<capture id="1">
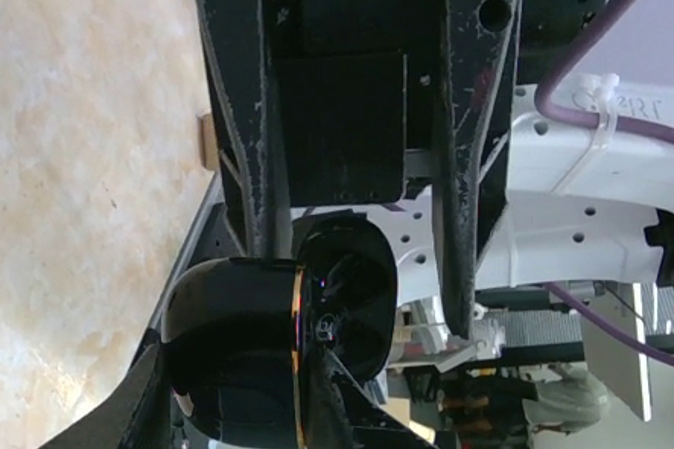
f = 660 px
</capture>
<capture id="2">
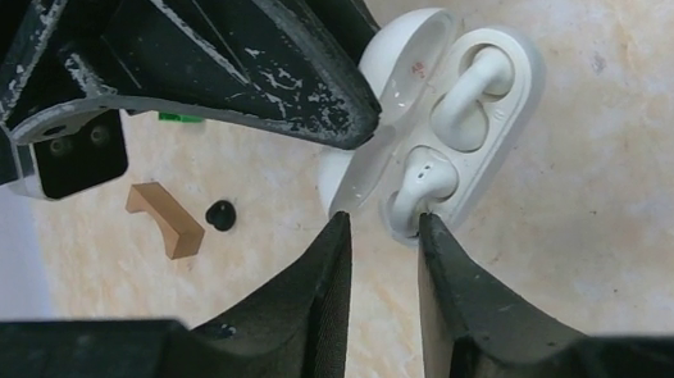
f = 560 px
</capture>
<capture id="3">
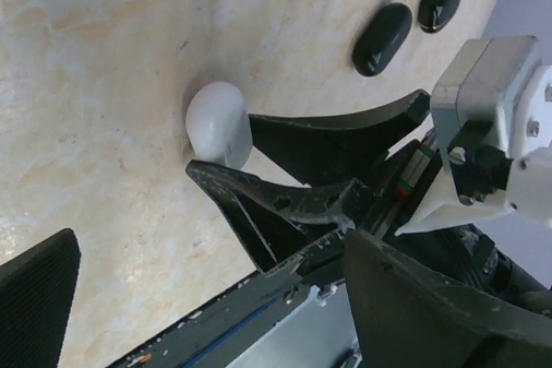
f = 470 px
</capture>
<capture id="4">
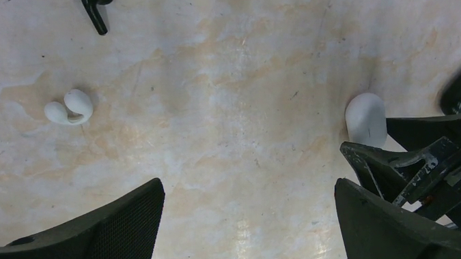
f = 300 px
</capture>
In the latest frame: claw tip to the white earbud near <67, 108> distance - 5.5 inches.
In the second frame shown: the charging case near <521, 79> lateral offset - Right 1.3 inches.
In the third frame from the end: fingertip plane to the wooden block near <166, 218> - 6.6 inches.
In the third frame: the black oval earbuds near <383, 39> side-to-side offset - Right 5.5 inches.
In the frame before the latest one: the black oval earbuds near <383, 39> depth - 15.0 inches.
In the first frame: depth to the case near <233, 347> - 5.1 inches.
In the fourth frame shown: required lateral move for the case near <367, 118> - Right.
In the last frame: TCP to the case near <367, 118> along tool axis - 5.0 inches.
